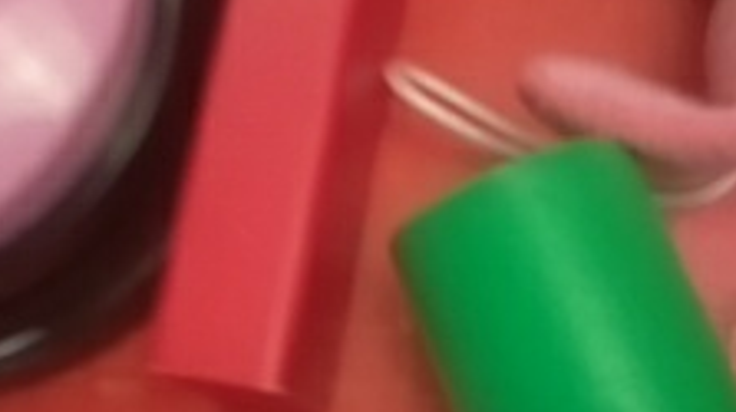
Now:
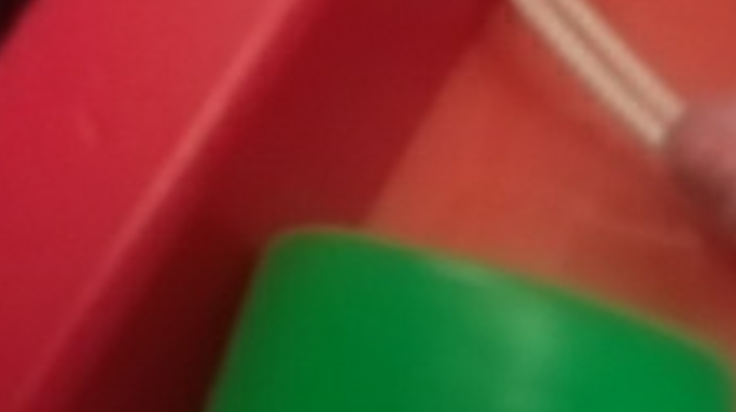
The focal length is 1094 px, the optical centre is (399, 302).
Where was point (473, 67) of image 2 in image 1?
[389, 144]
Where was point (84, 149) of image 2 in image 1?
[226, 244]
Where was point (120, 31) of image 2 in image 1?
[224, 181]
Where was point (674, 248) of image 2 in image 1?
hidden
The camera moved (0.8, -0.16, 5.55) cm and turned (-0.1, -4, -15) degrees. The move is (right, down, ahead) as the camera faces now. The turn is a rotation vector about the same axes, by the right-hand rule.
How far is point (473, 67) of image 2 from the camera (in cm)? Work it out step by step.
Match in image 1: (389, 144)
Lens distortion: small
Corrected for the turn = (389, 144) rotated by (0.1, 4, 15) degrees = (506, 154)
Shift in y = 154 - 67 = 87 px
Pixels from centre = 154 - 302 = -148 px
Depth = (focal length · move down - pixels from centre · move ahead) / shift = (1094 · (-0.16) - (-148) · 5.55) / 87 = (-175.04 - (-821.4)) / 87 = 646.36 / 87 = 7.4 cm
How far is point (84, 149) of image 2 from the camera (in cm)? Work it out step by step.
Match in image 1: (226, 244)
Lens distortion: small
Corrected for the turn = (226, 244) rotated by (0.1, 4, 15) degrees = (324, 210)
Shift in x = 324 - 84 = 240 px
Pixels from centre = 324 - 399 = -75 px
Depth = (focal length · move right - pixels from centre · move ahead) / shift = (1094 · 0.8 - (-75) · 5.55) / 240 = (875.2 - (-416.25)) / 240 = 1291.45 / 240 = 5.4 cm
